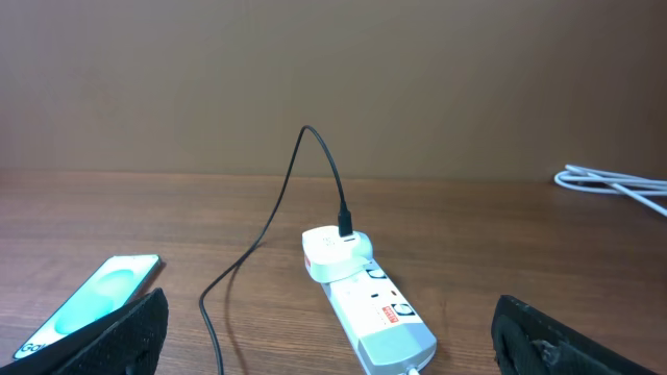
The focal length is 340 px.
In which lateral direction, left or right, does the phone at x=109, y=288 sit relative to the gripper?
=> left
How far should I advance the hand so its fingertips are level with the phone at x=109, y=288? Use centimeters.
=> ~21.7 cm
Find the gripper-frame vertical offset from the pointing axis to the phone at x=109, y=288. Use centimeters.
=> down 18.5 cm
